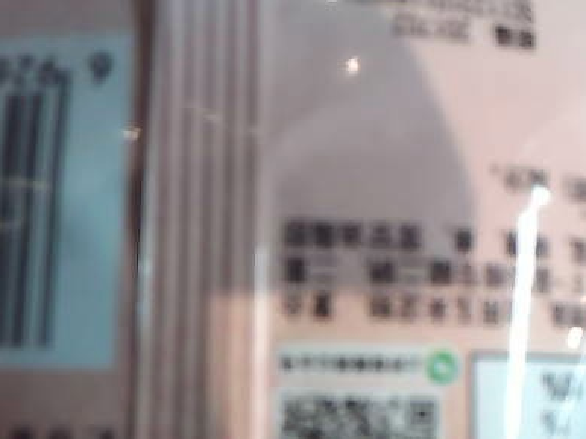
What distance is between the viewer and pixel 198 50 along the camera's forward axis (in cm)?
5.2

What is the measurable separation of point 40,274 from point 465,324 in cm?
3.1

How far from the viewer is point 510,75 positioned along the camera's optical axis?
0.053 m

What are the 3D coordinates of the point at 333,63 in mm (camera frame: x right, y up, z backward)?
(3, 11, -51)

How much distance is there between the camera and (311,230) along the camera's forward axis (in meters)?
0.049

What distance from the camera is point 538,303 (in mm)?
51

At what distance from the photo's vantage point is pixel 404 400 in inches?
1.89

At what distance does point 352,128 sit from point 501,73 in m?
0.013

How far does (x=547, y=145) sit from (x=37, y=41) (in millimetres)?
39

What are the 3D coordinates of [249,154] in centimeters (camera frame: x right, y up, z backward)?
(-0.3, 0.5, -5.0)

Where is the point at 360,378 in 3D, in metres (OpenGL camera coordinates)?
(0.005, -0.011, -0.048)

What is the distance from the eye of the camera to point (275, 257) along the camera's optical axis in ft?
0.160

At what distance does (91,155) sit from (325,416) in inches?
0.99

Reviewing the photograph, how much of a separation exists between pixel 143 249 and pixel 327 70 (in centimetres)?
1.8

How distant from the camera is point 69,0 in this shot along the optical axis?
0.181 feet

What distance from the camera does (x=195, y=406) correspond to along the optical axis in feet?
0.157

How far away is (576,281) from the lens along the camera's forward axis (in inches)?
2.09
